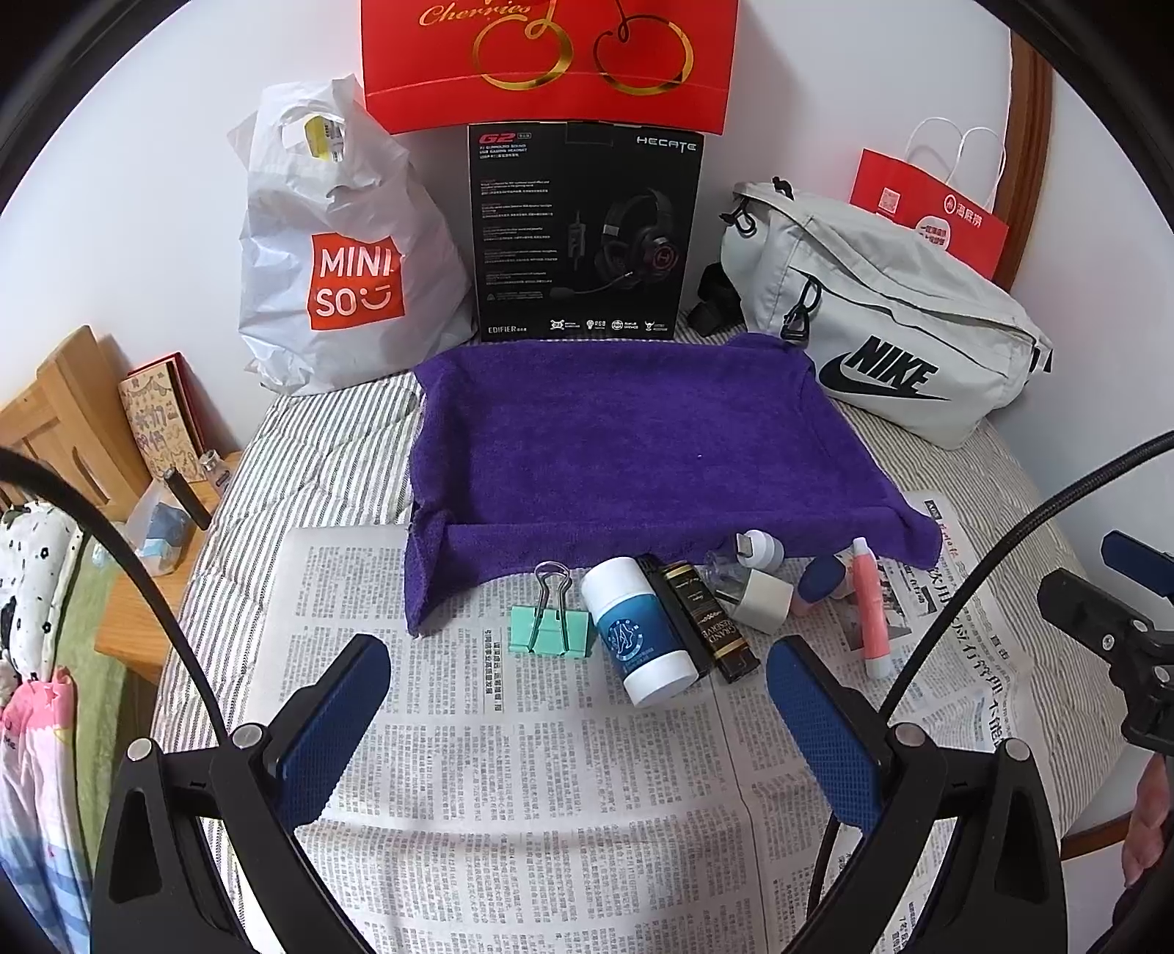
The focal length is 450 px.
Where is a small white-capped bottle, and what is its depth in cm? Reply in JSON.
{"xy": [763, 602], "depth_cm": 23.5}
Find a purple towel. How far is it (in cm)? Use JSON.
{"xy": [624, 439], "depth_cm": 34.5}
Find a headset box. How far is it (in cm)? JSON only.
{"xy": [582, 235], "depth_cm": 36.6}
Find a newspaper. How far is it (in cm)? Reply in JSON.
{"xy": [513, 807], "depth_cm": 18.0}
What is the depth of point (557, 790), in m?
0.19
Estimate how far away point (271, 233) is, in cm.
25.6
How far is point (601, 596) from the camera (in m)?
0.23
